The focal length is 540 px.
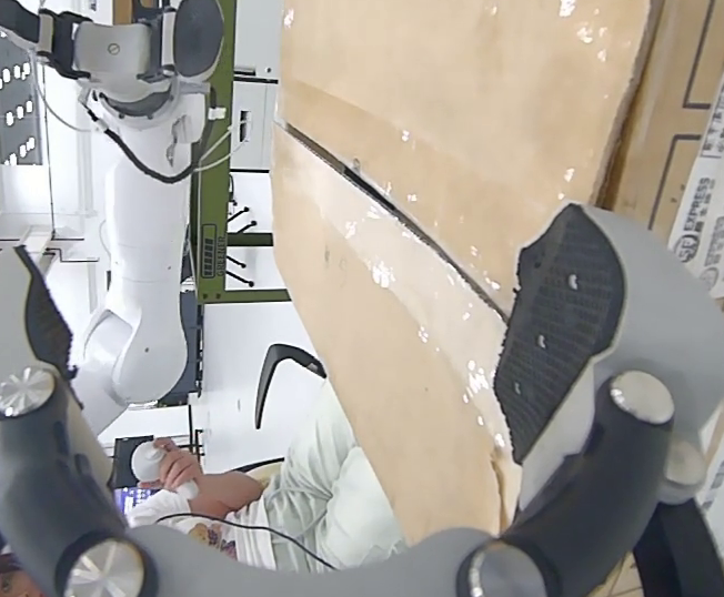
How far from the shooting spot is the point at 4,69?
18.684ft

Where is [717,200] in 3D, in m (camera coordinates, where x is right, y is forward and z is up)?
(0.074, 0.111, 0.020)

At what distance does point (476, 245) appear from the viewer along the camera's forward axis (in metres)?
0.145

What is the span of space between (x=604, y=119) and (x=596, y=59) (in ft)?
0.039

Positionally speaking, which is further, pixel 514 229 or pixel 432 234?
pixel 432 234

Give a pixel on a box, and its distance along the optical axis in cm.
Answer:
[473, 77], 13.6 cm

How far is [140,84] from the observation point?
38.3 cm

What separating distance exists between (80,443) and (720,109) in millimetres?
126

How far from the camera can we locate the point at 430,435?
0.617ft

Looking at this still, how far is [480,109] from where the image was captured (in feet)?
0.446

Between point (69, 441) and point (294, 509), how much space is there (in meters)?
1.000

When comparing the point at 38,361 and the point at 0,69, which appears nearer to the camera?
the point at 38,361

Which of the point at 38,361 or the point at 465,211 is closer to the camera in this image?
the point at 38,361

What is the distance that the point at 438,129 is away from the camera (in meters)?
0.158

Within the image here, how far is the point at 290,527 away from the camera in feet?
3.226

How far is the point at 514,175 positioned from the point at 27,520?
0.113 metres

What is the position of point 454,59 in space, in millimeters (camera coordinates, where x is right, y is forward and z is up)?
(25, 143, 67)

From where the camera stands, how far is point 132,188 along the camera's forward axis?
18.99 inches
